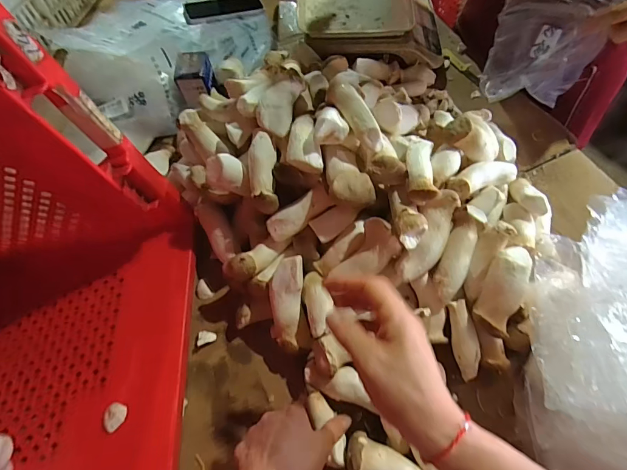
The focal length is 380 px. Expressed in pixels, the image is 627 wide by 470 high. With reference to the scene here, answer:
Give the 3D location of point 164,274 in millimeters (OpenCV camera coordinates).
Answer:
(-190, 51, 521)

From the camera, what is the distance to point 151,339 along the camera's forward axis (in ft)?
1.596

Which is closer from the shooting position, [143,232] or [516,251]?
[516,251]

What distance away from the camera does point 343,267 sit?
46.2cm

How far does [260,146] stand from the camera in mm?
472

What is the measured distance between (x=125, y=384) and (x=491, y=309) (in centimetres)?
42.9

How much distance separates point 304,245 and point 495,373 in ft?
0.928

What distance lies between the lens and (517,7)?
0.529 meters

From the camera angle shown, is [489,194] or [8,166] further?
[489,194]

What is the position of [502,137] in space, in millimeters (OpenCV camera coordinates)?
(299, -154, 574)

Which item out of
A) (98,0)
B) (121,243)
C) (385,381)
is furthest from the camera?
(98,0)

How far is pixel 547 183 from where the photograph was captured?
22.71 inches

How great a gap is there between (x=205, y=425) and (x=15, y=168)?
0.336 m

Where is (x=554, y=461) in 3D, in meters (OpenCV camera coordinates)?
(0.224, 0.210, 0.332)

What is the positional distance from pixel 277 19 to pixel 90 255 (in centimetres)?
62.4

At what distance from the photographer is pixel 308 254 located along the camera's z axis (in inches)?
19.03

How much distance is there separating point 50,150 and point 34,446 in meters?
0.323

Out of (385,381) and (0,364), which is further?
(0,364)

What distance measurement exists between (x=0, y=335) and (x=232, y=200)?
33.6 cm

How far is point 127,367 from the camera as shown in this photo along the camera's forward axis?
18.81 inches

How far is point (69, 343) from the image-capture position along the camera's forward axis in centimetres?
50.7

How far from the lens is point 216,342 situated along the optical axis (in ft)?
1.657

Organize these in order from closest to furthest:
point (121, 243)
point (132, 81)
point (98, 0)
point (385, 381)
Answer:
1. point (385, 381)
2. point (121, 243)
3. point (132, 81)
4. point (98, 0)
